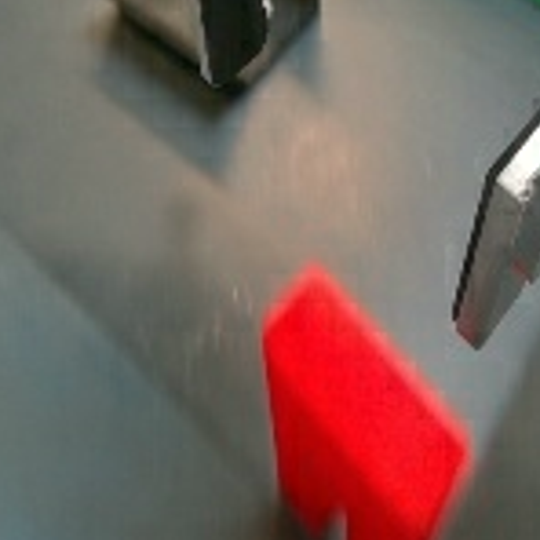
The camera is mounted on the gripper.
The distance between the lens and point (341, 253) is 30.6 cm.
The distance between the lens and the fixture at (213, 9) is 15.9 cm.
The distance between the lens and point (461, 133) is 33.9 cm.
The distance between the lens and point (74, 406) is 23.1 cm.
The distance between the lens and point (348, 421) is 15.5 cm.
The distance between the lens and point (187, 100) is 36.7 cm.
